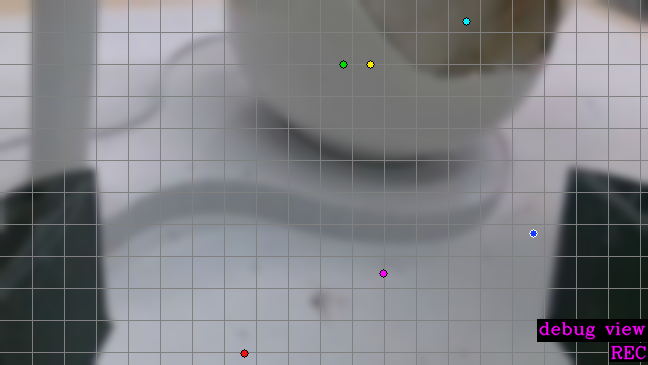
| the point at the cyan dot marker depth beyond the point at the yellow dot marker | 52 millimeters |
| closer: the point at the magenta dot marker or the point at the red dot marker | the point at the red dot marker |
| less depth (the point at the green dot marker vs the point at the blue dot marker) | the point at the green dot marker |
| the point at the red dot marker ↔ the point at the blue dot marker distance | 157 millimeters |
